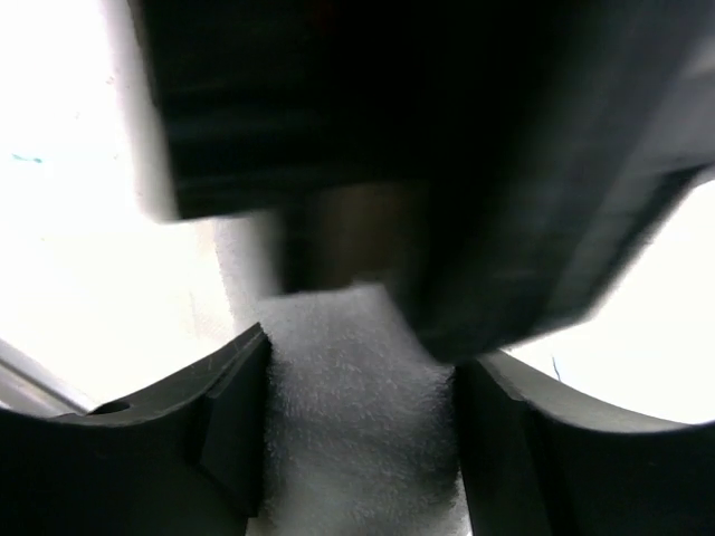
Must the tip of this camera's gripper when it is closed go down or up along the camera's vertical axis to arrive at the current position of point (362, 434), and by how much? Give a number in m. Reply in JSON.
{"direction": "down", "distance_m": 0.020}

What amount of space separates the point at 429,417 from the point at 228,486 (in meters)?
0.05

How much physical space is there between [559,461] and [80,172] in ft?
0.71

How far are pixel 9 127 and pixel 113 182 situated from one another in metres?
0.05

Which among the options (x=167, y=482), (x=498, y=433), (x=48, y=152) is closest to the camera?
(x=167, y=482)

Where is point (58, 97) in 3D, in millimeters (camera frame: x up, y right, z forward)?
(78, -136, 191)

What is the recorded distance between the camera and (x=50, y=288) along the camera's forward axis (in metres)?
0.20

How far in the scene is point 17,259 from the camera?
0.20 m

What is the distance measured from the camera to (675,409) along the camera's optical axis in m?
0.20

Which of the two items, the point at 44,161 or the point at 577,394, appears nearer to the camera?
the point at 577,394

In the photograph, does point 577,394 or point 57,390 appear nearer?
point 577,394

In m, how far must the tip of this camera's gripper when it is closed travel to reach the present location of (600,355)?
0.12

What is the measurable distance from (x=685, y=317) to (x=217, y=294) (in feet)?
0.68

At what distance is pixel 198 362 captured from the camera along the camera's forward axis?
0.335ft

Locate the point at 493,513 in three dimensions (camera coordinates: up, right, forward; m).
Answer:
(-0.049, 0.026, 0.090)

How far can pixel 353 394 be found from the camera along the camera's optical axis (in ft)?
0.33

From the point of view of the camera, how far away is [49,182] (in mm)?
196

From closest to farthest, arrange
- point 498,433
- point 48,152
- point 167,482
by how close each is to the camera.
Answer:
point 167,482 < point 498,433 < point 48,152

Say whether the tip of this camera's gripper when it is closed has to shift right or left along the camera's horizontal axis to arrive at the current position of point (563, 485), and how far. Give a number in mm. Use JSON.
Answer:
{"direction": "right", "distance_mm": 28}

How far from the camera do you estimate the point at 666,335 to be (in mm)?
191

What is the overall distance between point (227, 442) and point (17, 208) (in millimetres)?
183

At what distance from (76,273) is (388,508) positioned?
0.588 ft

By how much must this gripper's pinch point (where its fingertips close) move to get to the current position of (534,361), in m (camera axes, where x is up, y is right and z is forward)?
(-0.021, 0.077, 0.047)

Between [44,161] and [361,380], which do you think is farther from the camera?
[44,161]

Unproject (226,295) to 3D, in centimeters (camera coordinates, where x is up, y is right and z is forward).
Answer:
(-0.9, -6.3, 19.8)

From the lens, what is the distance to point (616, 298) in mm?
191

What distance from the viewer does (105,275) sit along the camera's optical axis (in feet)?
0.66
